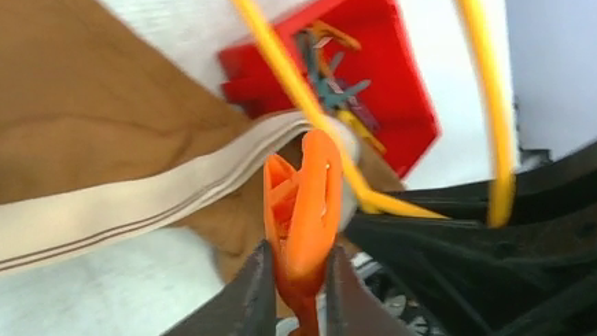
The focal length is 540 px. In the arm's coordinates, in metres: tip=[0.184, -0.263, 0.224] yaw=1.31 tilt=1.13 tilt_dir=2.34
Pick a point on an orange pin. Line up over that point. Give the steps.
Orange pin: pixel (302, 222)
Spot straight below the gripper: (44, 224)
Offset right in the picture ~ -0.009 m (measured in the arm's xy plane; from this camera angle, the point appears right of the landing spot)
Offset up in the picture ~ 0.010 m
Picture right, in the arm's axes = (cos(yaw), sin(yaw)) = (cos(1.31), sin(1.31)) = (0.258, 0.966)
Picture up, in the arm's axes = (-sin(yaw), cos(yaw)) = (-0.966, 0.258)
Move = offset right * picture right + offset up * picture up = -0.009 * (0.258, 0.966) + 0.010 * (-0.966, 0.258) = (-0.012, -0.006) m
New position = tip + move = (0.184, -0.263) + (-0.012, -0.006) = (0.172, -0.269) m
Length of the move = sqrt((-0.012)**2 + (-0.006)**2) = 0.013 m
Lined up to begin with (within 0.02 m)? 0.013 < 0.02, so yes
